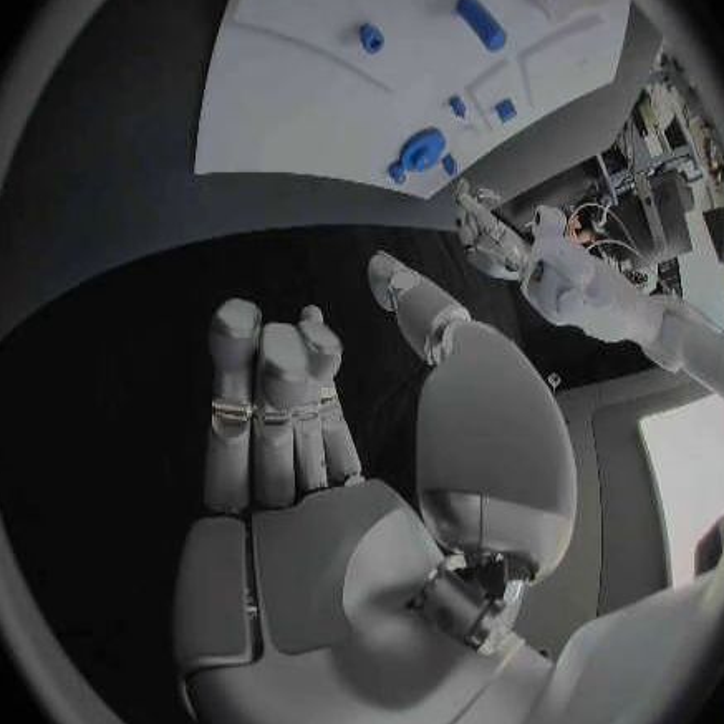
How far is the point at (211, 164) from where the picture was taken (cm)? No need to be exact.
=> 13 cm.
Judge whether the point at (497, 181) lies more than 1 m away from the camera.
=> No.
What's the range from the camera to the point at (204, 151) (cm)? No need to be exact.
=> 12 cm.
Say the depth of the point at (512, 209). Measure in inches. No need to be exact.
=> 47 in.
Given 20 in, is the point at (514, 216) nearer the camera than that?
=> No.
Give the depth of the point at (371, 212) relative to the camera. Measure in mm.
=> 371 mm.
